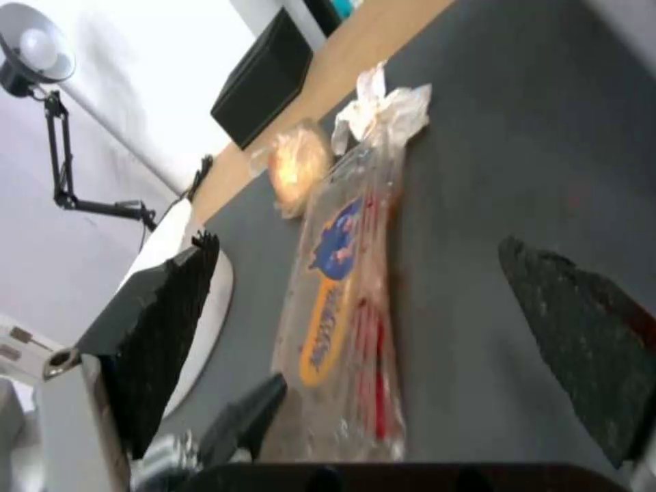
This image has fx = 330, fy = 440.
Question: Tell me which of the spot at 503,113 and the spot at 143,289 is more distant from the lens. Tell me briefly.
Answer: The spot at 503,113 sits farther back.

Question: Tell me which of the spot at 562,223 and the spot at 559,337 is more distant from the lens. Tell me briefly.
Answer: The spot at 562,223 sits farther back.

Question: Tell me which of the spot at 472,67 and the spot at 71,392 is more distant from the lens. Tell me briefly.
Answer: The spot at 472,67 sits farther back.

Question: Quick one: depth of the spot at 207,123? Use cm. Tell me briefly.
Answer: Maybe 91.7 centimetres.

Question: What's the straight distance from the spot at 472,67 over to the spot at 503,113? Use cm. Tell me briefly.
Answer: Close to 6.8 centimetres.

